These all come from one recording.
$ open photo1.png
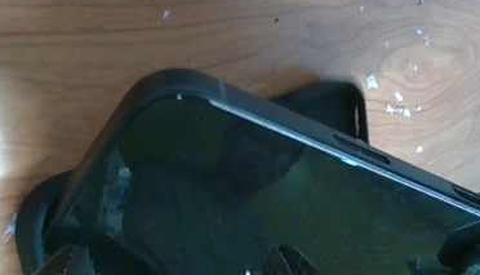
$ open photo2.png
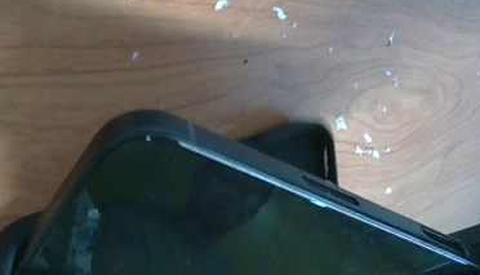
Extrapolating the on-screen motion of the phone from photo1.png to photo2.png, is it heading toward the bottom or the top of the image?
the bottom
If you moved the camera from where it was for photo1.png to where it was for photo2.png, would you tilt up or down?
up
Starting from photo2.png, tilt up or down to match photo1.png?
down
